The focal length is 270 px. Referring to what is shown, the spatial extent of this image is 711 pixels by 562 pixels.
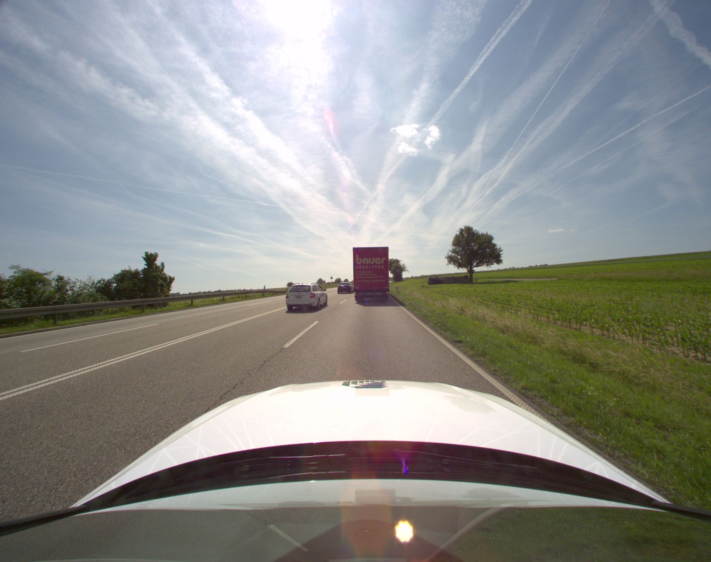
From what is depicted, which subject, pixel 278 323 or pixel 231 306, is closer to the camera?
pixel 278 323

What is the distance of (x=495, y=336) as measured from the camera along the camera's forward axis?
6.77 metres

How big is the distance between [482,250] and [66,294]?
175 ft

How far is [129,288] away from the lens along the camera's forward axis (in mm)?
16269

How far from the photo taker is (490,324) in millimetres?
8959

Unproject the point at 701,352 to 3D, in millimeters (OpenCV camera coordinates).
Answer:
(8598, 1819, 6707)

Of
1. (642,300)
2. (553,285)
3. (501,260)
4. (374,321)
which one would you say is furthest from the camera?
(501,260)

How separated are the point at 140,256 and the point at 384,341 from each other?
64.2ft

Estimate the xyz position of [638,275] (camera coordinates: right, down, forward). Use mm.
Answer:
(37109, -582, 35562)

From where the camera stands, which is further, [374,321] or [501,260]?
[501,260]

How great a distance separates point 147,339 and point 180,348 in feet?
7.23

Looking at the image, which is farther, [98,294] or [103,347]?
[98,294]

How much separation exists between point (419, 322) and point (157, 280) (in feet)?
60.9

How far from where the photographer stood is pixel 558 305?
48.2 ft

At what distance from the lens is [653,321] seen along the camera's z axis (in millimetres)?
9869

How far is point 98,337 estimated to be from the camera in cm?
810

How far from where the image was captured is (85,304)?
11.5m

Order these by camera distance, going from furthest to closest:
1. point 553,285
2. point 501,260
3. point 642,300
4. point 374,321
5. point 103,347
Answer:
point 501,260 → point 553,285 → point 642,300 → point 374,321 → point 103,347

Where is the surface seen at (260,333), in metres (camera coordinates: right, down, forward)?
(-3.02, 1.62, 8.02)

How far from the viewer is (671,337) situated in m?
7.95

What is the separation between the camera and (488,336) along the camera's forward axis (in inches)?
266

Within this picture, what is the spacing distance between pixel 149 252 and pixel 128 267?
1.73m

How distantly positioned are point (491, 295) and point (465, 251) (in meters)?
33.9
